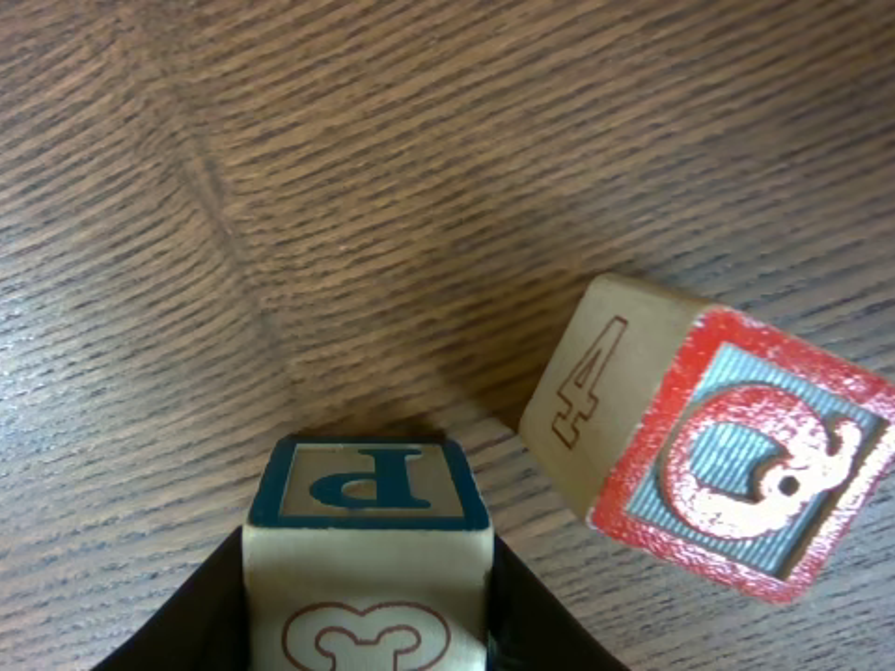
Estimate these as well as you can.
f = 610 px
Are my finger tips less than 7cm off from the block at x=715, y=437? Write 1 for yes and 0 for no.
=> 1
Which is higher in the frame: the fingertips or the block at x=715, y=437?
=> the block at x=715, y=437
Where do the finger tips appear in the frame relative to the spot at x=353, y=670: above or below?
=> above
